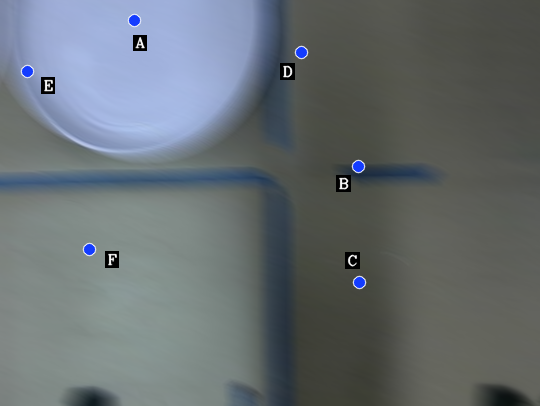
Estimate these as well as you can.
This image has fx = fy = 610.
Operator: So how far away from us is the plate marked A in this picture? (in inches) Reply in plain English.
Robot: Roughly 18.5 inches from the viewpoint.
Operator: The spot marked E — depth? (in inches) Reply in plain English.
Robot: It's 18.1 inches away.
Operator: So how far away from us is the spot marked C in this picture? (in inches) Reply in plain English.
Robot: The camera is 19.9 inches from the spot marked C.
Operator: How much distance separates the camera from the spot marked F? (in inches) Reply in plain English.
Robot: About 19.4 inches.
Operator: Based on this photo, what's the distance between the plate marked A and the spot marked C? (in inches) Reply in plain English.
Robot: It comes to 10.9 inches.
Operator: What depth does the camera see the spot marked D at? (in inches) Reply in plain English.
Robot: 19.0 inches.
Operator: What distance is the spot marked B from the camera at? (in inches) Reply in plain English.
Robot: 19.5 inches or so.
